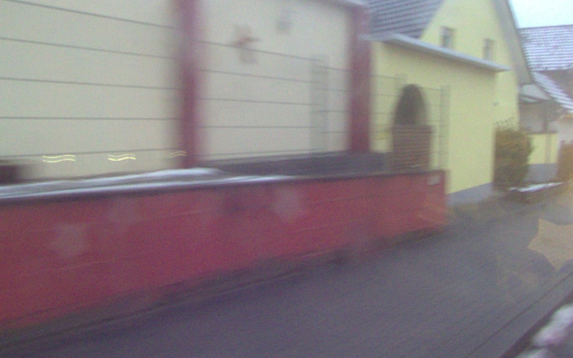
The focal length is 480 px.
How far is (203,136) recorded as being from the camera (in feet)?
20.9

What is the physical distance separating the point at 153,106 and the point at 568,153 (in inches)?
884

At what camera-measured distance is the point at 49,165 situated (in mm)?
4985

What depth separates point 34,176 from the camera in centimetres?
486

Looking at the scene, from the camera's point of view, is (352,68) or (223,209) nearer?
(223,209)

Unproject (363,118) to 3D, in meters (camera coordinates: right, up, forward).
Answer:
(1.43, 1.12, 9.26)

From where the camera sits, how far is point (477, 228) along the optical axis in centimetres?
918

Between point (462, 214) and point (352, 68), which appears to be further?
point (462, 214)

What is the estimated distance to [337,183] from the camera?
5922mm

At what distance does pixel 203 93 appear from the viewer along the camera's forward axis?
20.5 feet

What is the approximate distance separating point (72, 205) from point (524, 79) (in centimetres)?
2238

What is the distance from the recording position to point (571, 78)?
93.9 feet

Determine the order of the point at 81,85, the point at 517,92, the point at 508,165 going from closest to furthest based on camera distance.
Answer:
the point at 81,85
the point at 508,165
the point at 517,92

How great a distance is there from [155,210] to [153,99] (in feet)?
8.30

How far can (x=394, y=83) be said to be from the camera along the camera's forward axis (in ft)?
31.7

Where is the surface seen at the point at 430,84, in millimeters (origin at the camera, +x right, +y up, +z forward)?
(3156, 2035, 11044)

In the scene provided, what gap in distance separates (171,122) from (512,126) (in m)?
14.9

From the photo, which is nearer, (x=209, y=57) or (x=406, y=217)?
(x=209, y=57)

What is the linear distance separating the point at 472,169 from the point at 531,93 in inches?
435

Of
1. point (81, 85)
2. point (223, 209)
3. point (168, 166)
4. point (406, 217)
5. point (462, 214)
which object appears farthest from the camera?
point (462, 214)

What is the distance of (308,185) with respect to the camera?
544cm

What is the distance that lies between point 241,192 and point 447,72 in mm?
8695

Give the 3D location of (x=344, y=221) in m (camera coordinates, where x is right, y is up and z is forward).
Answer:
(0.69, -0.50, 6.06)
